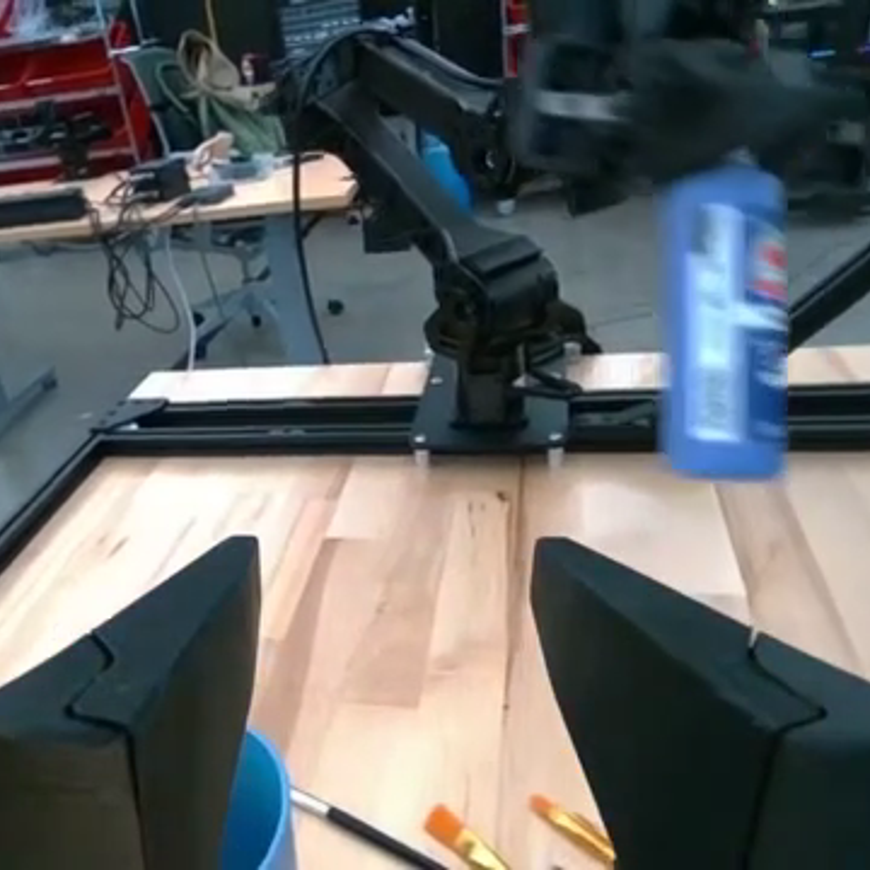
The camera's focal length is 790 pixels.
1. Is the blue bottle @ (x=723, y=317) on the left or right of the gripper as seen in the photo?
right
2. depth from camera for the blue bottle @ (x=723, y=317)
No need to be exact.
33 cm
